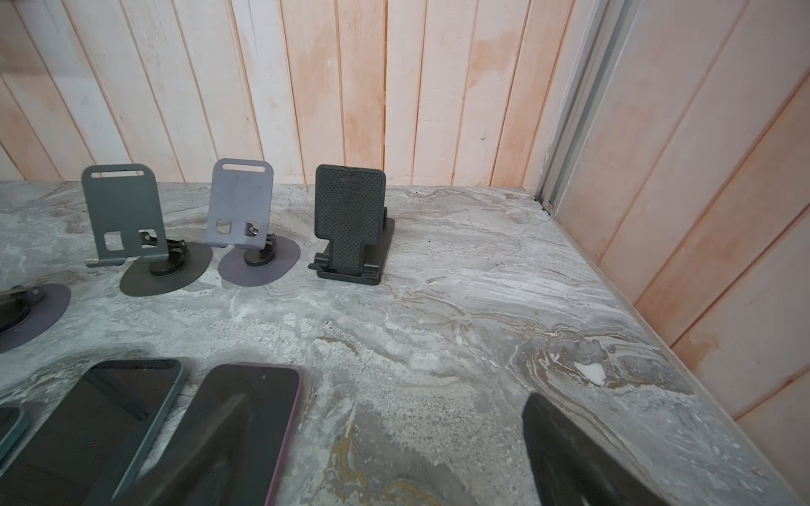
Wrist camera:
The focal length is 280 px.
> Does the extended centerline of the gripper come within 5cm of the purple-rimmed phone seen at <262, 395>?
nope
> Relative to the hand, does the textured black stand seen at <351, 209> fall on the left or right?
left
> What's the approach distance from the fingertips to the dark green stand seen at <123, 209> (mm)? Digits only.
179
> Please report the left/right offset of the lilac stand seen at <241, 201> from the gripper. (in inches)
left 5.7
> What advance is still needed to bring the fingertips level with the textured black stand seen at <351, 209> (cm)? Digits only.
20.1
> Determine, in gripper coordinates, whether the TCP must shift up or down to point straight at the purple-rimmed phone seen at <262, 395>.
down
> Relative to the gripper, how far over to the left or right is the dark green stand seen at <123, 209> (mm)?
left 241
